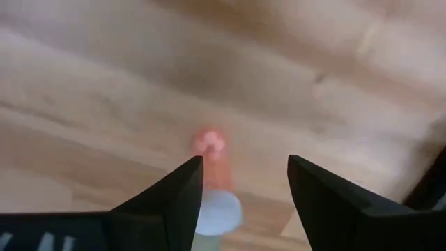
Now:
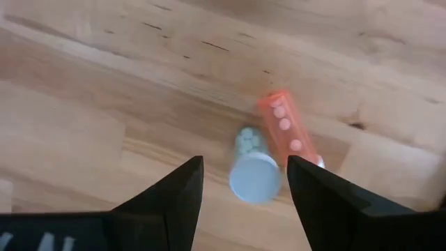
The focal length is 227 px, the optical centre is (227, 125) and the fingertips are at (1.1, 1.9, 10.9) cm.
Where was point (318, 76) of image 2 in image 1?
[265, 149]
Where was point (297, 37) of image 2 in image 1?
[248, 115]
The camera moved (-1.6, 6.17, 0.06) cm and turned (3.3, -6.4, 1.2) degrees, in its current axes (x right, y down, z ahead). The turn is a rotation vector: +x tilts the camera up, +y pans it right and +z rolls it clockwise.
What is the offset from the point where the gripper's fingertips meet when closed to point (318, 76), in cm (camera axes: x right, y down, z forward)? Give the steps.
Same point in image 1: (265, 149)
Lens distortion: small
Without the rotation = (265, 149) rotated by (-3.3, 6.4, -1.2) degrees = (293, 162)
Shift in y = 162 − 76 = 86 px
Pixels from centre = 162 − 125 = 37 px
Depth = (focal length × move down − pixels from centre × move ahead) ÷ shift = (227 × 6.17 − 37 × 0.06) ÷ 86 = (1400.59 − 2.22) ÷ 86 = 1398.37 ÷ 86 = 16.3 cm
Right of the camera = (x − centre x) × depth ÷ focal length = (318 − 227) × 16.3 ÷ 227 = 6.5 cm
Down from the camera = (y − centre y) × depth ÷ focal length = (76 − 125) × 16.3 ÷ 227 = -3.5 cm
Offset = (right, down, depth) − fingertips = (6.5, -3.5, 16.3) − (1.1, 1.9, 10.9) = (5.4, -5.4, 5.4) cm
Between the fingers? no
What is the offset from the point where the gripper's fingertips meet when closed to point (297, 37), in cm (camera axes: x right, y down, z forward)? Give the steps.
Same point in image 1: (248, 115)
Lens distortion: small
Without the rotation = (248, 115) rotated by (-3.3, 6.4, -1.2) degrees = (274, 127)
Shift in y = 127 − 37 = 90 px
Pixels from centre = 127 − 125 = 2 px
Depth = (focal length × move down − pixels from centre × move ahead) ÷ shift = (227 × 6.17 − 2 × 0.06) ÷ 90 = (1400.59 − 0.12) ÷ 90 = 1400.47 ÷ 90 = 15.6 cm
Right of the camera = (x − centre x) × depth ÷ focal length = (297 − 227) × 15.6 ÷ 227 = 4.8 cm
Down from the camera = (y − centre y) × depth ÷ focal length = (37 − 125) × 15.6 ÷ 227 = -6.0 cm
Offset = (right, down, depth) − fingertips = (4.8, -6.0, 15.6) − (1.1, 1.9, 10.9) = (3.7, -7.9, 4.7) cm
Between the fingers? no
